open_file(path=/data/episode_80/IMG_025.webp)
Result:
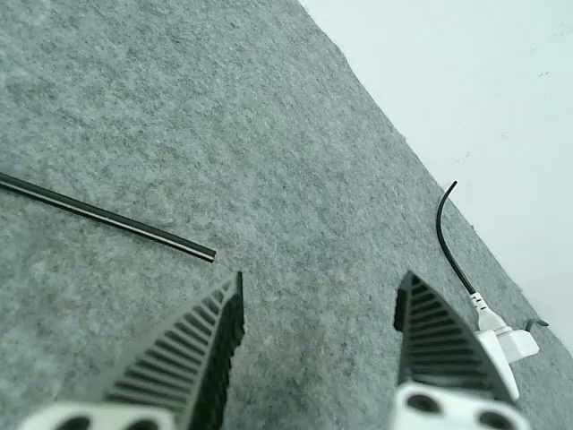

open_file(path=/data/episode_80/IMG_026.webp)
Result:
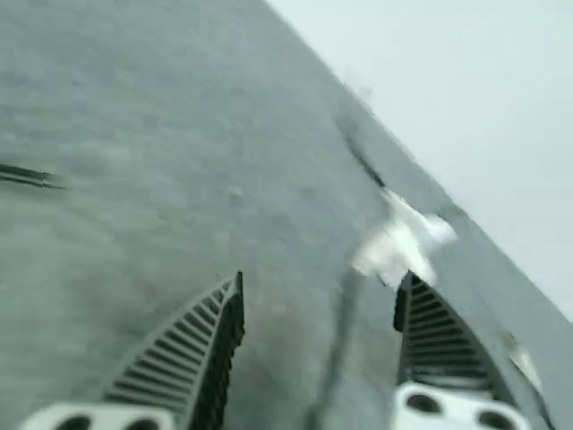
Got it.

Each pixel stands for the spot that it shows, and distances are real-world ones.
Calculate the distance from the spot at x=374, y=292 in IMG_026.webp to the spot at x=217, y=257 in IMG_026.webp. It's about 135 mm.
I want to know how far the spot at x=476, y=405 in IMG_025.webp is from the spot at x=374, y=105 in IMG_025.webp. ~380 mm
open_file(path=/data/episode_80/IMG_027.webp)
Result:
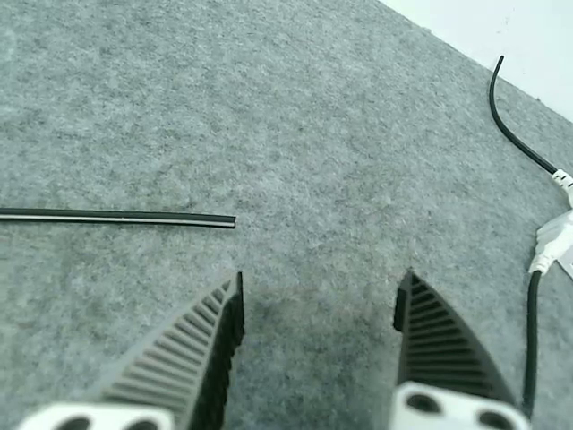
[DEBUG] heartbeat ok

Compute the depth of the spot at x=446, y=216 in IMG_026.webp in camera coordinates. Close to 457 mm.
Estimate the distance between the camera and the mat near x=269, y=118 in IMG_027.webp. It's roughly 240 mm from the lens.
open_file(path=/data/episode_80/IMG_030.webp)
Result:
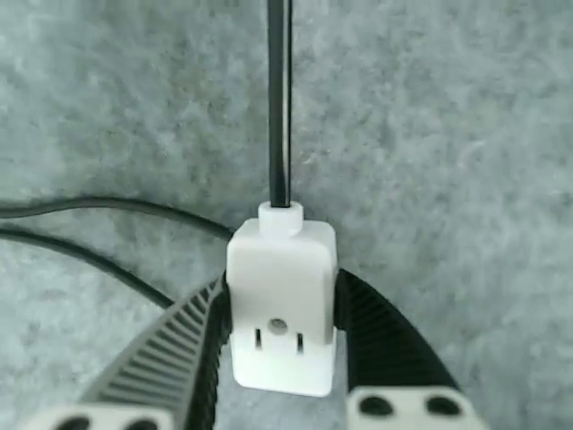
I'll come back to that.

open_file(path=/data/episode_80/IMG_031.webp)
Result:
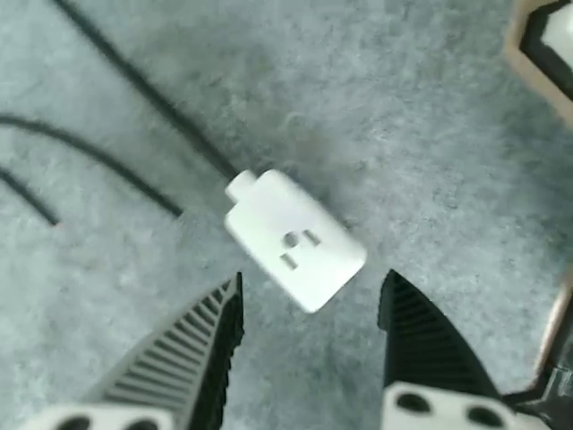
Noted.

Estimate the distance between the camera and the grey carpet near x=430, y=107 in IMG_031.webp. It's 157 mm away.
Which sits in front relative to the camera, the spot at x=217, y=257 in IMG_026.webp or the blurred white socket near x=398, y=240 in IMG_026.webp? It's the spot at x=217, y=257 in IMG_026.webp.
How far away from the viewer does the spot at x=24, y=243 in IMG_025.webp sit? The camera is 149 mm from the spot at x=24, y=243 in IMG_025.webp.
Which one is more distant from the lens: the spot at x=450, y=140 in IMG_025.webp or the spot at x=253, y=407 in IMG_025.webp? The spot at x=450, y=140 in IMG_025.webp is further away.
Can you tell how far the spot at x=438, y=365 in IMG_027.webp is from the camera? About 91 mm.
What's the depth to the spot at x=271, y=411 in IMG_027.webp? Roughly 158 mm from the viewpoint.
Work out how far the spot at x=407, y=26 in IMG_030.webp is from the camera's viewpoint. I'd say 121 mm.
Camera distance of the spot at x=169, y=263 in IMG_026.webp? The camera is 190 mm from the spot at x=169, y=263 in IMG_026.webp.
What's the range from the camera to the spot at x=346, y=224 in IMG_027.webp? Close to 221 mm.
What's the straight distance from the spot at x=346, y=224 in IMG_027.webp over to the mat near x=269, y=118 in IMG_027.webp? It's about 79 mm.
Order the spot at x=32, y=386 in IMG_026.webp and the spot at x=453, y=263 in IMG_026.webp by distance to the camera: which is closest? The spot at x=32, y=386 in IMG_026.webp is the nearer one.
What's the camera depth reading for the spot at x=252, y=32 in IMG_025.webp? Estimated at 315 mm.
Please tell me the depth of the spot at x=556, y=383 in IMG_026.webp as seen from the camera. The camera is 449 mm from the spot at x=556, y=383 in IMG_026.webp.
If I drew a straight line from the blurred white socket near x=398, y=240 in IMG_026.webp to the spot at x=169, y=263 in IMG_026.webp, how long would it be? I get 174 mm.
